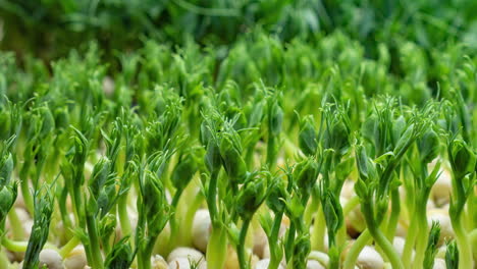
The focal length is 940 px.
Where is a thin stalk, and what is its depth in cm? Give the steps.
Location: (173, 222)
Endpoints: (168, 253), (177, 190)
Size in the image = sqrt((177 - 168)^2 + (253 - 190)^2) = 64 px
Real size: about 1.2 cm
Distance from the camera = focal length * real size / size in the image = 940 * 1.2 / 64 = 17.6 cm
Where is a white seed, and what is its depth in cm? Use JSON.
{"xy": [201, 229], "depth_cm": 17.6}
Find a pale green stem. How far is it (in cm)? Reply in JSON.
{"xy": [318, 231], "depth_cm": 17.2}
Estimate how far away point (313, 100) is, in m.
0.207
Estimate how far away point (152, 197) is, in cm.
15.2
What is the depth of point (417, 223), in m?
0.167
